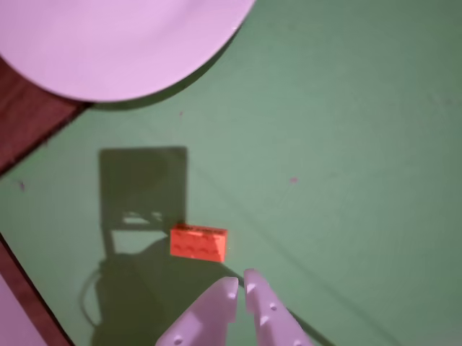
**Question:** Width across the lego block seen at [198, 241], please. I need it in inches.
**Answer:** 0.8 inches

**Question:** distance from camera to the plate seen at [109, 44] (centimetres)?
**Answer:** 15.5 centimetres

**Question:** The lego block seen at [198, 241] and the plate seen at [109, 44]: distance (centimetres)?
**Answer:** 13.4 centimetres

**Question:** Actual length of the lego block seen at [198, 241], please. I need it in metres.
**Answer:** 0.036 metres

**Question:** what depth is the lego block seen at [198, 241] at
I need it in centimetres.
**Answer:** 15.5 centimetres

